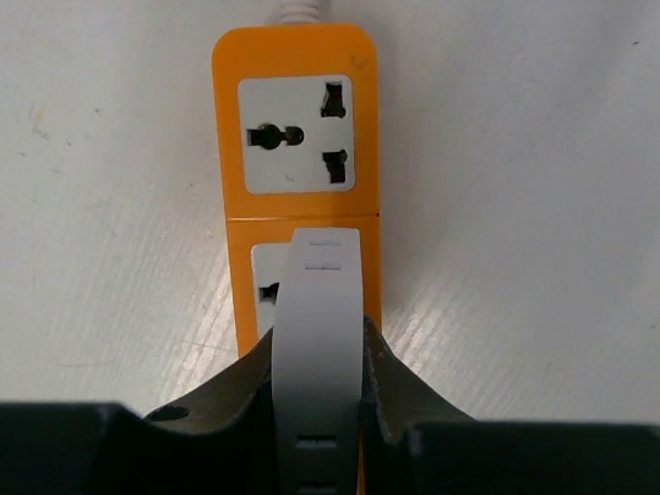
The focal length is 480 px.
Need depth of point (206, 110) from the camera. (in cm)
17.4 cm
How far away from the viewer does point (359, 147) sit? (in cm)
13.4 cm
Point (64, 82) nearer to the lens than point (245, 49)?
no
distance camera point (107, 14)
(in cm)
16.9 cm
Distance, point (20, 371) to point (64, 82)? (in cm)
11.8 cm
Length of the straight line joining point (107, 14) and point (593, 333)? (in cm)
21.3 cm
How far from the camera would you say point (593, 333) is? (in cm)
18.3 cm
